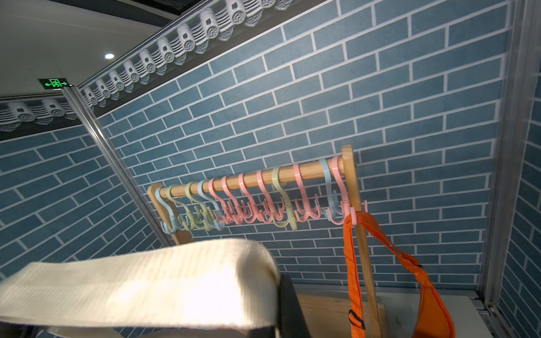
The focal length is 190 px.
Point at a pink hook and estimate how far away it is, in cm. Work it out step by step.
Location: (307, 213)
Edges: (297, 163), (309, 217)
Span in the image = sqrt((309 - 297)^2 + (217 - 163)^2) = 55 px
Physical span: about 11.3 cm
Distance = focal length * physical span / span in the image = 190 * 11.3 / 55 = 39.0 cm
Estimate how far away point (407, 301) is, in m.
0.626
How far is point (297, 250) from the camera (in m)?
0.751
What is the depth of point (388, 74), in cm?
43.8
